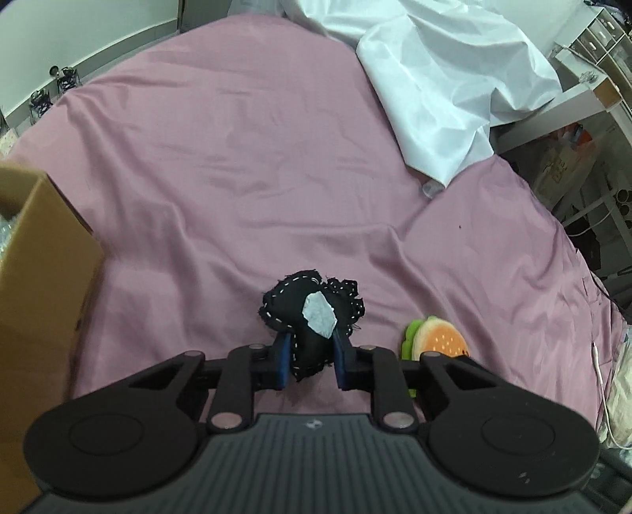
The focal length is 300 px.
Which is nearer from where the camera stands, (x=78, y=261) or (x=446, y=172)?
(x=78, y=261)

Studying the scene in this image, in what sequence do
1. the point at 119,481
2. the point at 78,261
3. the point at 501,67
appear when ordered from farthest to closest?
the point at 501,67, the point at 78,261, the point at 119,481

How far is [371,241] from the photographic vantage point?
0.705 ft

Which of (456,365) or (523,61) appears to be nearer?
(456,365)

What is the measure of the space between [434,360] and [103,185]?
22.4cm

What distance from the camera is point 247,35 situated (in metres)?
0.29

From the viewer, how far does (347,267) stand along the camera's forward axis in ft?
0.66

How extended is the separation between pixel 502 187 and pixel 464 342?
0.23m

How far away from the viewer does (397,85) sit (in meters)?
0.29

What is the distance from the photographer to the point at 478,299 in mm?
223

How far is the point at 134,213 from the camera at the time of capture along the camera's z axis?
166 millimetres

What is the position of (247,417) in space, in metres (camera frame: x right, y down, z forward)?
(-0.016, 0.036, 0.061)

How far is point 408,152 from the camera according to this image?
10.14 inches

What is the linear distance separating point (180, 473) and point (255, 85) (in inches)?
11.98

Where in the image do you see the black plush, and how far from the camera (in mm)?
(311, 316), 140 mm

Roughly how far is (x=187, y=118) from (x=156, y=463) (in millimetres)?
252

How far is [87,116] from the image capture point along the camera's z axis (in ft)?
0.60

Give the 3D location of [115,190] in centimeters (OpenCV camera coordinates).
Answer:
(-13.7, -5.1, 16.6)
